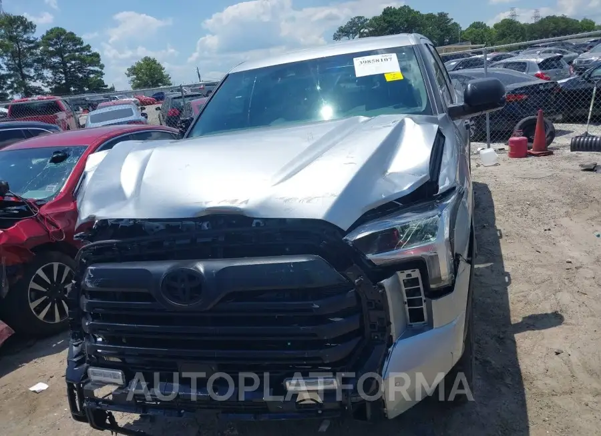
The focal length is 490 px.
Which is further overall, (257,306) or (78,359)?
(78,359)

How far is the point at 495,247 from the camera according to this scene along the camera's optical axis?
199 inches

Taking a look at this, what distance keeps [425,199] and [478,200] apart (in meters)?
4.96

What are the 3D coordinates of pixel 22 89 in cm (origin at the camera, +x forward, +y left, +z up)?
(6225, 3512, 1631)

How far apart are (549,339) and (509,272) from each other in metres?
1.20

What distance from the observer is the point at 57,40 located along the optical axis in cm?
6944

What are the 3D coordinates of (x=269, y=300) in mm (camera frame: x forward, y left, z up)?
(1975, 124, -330)

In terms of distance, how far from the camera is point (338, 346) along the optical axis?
1947 millimetres

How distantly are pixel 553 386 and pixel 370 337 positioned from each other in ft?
5.14

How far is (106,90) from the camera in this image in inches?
2766

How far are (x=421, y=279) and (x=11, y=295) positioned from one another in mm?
3530

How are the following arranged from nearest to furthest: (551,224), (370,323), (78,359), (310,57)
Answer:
(370,323) → (78,359) → (310,57) → (551,224)

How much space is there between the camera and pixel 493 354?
3201mm

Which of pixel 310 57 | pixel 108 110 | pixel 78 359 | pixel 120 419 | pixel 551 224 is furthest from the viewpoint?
pixel 108 110

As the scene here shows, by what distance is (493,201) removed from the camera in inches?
261

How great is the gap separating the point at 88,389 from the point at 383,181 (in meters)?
1.66

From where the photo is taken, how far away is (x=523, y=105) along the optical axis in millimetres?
10273

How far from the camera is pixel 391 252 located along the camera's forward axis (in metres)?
1.95

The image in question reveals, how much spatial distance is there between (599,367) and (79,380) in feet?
9.59

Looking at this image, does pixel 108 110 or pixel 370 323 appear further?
pixel 108 110

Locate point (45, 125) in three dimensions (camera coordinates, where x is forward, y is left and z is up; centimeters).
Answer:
(1138, 589, 215)

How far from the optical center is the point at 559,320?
355 centimetres

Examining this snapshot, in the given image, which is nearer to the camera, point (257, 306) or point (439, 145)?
point (257, 306)
